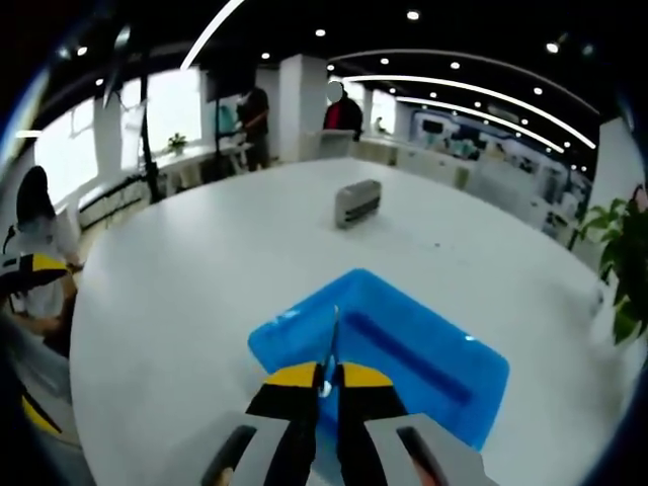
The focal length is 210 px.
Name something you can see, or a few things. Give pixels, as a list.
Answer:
- tweezers (334, 335)

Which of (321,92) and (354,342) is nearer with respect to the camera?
(354,342)

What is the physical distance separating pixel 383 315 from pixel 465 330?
4.47 inches

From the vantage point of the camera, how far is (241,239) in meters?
0.340

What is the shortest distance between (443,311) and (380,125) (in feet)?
20.115

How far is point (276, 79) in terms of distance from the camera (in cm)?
324.3

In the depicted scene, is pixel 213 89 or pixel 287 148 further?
pixel 287 148

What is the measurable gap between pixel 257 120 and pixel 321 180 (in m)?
1.881

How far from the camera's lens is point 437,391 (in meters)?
0.145

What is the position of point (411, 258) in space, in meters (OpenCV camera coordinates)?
(0.131, 0.001, 0.314)

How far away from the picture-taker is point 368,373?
0.291 ft

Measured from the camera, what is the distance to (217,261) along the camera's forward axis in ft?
0.947

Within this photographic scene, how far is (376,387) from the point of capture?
7.5cm

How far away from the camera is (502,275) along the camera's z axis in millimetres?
286

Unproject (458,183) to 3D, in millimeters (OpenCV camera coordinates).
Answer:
(1566, -884, 2111)

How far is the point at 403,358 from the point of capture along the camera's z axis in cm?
17.4

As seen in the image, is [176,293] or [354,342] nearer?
[354,342]

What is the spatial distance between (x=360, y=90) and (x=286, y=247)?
6145 millimetres
